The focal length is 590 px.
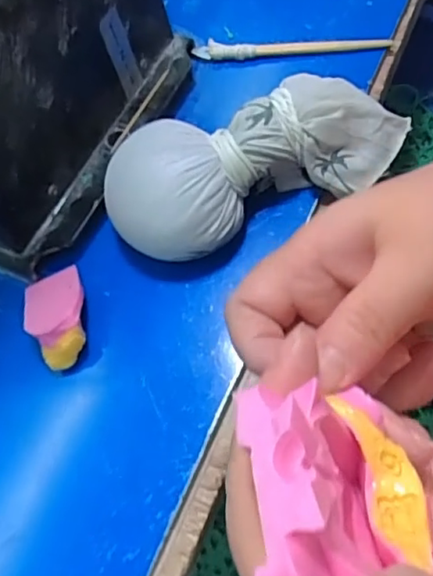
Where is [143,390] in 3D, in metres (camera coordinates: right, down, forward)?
(-0.030, 0.042, 0.265)

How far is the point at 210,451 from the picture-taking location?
10.08 inches

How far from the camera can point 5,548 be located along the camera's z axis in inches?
10.03

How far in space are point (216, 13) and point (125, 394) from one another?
0.234 meters

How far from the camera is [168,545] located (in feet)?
0.806

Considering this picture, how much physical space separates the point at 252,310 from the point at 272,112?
10.7cm

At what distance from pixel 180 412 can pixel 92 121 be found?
146mm

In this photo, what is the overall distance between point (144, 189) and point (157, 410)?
0.093 m

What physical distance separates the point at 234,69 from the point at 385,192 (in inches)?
6.75

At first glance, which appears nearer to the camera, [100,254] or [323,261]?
[323,261]

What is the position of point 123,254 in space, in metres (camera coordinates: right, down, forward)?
(-0.044, -0.017, 0.292)

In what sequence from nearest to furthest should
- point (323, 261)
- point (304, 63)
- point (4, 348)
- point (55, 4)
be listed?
point (323, 261) → point (55, 4) → point (4, 348) → point (304, 63)

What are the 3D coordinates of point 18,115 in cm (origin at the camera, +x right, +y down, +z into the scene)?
(-8.0, -7.1, 24.3)

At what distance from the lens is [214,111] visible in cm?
32.5

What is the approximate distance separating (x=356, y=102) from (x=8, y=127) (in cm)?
15.5

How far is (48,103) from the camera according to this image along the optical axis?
0.846 feet

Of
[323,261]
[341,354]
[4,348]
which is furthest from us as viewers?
[4,348]

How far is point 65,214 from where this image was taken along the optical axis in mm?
291

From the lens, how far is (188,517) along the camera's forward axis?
0.818 ft

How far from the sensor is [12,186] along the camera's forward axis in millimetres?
260

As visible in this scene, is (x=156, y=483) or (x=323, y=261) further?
(x=156, y=483)

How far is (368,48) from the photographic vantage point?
318 millimetres
